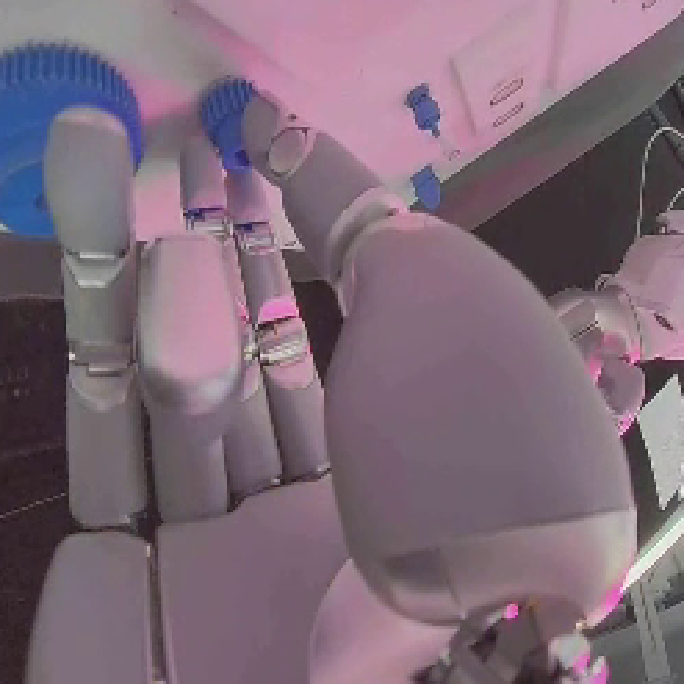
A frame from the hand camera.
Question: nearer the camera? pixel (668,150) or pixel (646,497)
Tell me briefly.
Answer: Pixel (668,150) is closest.

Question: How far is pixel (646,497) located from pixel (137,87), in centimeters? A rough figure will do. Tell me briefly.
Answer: My estimate is 141 centimetres.

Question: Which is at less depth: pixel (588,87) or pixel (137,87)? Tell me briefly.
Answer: It's pixel (137,87).

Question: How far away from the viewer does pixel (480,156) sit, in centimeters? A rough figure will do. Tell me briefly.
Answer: Its depth is about 31 centimetres.

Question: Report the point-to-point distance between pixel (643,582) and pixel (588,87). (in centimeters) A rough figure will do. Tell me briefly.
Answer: Approximately 289 centimetres.

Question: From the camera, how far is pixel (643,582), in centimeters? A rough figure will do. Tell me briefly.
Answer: About 190 centimetres.

